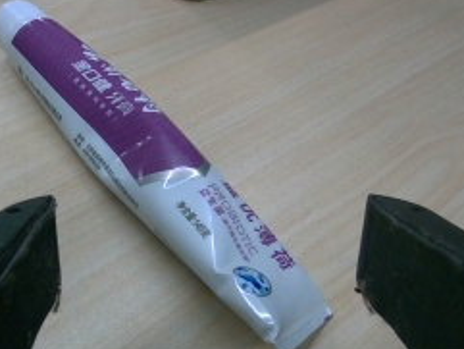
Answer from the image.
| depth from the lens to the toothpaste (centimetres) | 15 |
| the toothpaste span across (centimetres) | 3 |
